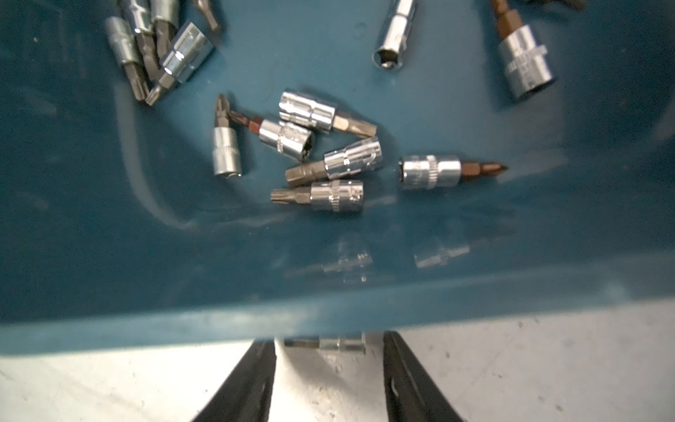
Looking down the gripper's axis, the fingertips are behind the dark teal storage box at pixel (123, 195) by 2.7 centimeters.
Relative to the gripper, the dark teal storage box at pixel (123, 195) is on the left.
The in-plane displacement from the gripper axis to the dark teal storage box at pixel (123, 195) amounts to 8.7 centimeters to the left and 4.9 centimeters up.
